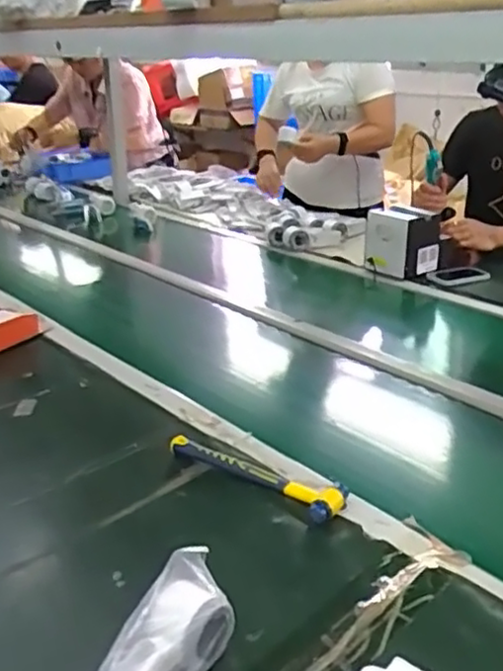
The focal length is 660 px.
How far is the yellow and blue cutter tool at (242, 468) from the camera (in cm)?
80.4
